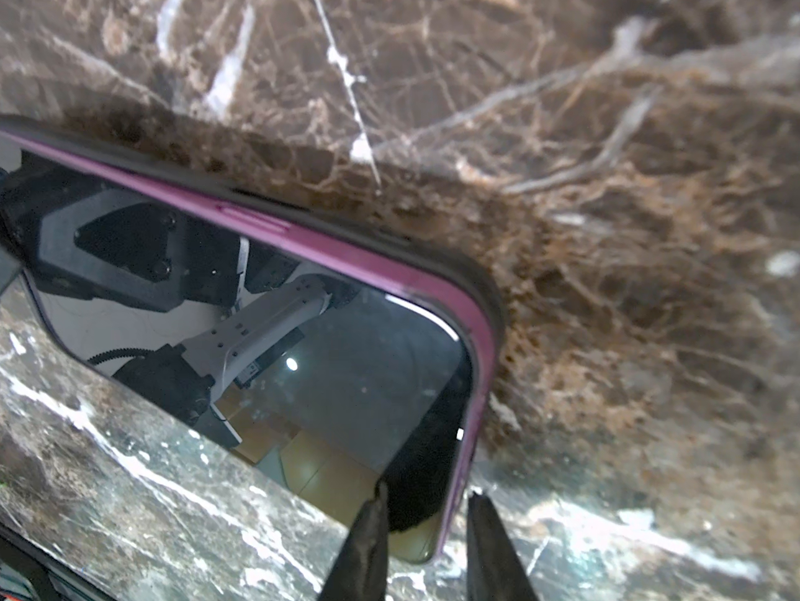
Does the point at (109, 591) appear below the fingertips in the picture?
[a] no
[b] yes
[b] yes
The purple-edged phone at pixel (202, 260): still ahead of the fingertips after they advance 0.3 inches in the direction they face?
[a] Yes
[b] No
[a] Yes
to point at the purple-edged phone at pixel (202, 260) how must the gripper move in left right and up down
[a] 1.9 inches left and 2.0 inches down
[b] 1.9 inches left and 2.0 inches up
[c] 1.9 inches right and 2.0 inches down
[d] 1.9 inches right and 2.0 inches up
[b] 1.9 inches left and 2.0 inches up
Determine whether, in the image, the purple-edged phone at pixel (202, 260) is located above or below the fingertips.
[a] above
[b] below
[a] above
